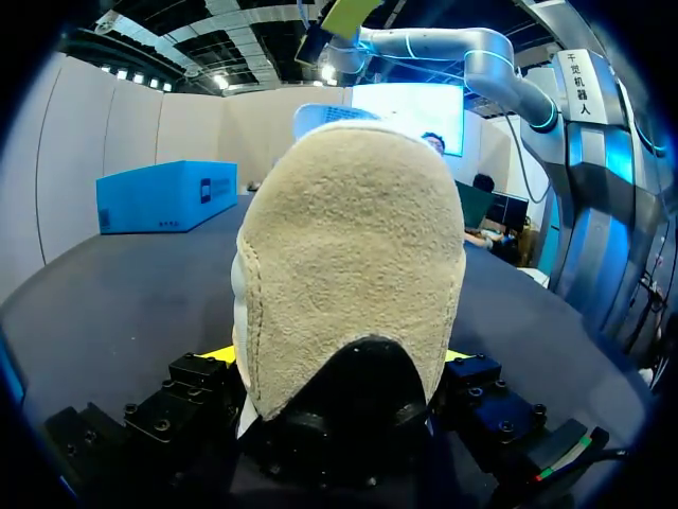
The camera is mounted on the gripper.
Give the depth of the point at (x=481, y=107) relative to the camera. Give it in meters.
2.555
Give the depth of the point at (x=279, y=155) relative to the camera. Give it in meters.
2.229
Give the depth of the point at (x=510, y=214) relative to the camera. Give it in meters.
1.881
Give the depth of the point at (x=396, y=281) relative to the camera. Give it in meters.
0.057
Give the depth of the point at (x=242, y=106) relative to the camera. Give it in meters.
2.024
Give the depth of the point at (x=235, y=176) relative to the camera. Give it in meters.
0.641
